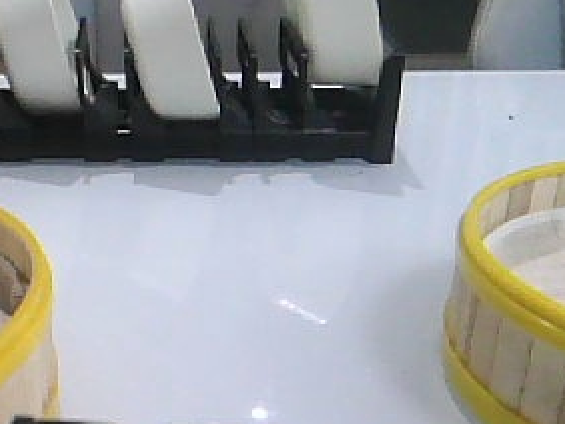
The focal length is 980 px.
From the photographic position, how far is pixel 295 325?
49.6cm

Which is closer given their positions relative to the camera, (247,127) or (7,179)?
(7,179)

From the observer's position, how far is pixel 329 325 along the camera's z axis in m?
0.499

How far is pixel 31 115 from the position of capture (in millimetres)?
690

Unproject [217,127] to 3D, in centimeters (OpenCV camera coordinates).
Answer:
(-4.6, -6.0, 69.7)

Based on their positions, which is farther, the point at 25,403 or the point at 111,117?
the point at 111,117

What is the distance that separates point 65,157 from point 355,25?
0.217m

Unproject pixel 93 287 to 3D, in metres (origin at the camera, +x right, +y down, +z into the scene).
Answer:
(-0.101, 0.040, 0.520)

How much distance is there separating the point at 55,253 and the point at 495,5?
0.630 metres

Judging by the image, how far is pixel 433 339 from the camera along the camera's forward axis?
493mm

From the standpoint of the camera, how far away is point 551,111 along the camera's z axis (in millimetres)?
849

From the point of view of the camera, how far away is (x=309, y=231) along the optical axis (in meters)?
0.601

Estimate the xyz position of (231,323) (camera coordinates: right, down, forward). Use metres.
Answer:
(-0.025, 0.056, 0.494)

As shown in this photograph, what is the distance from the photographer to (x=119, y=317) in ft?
1.611

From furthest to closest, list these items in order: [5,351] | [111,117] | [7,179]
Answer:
[111,117] > [7,179] > [5,351]

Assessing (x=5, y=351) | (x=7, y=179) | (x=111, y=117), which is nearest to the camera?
(x=5, y=351)

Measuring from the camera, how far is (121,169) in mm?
680

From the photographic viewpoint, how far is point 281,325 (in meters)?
0.495

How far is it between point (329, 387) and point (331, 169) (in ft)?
0.914

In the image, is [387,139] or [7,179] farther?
[387,139]

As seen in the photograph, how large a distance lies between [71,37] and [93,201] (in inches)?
5.84

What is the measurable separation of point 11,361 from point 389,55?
1.351ft

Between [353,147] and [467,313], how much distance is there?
0.934 feet
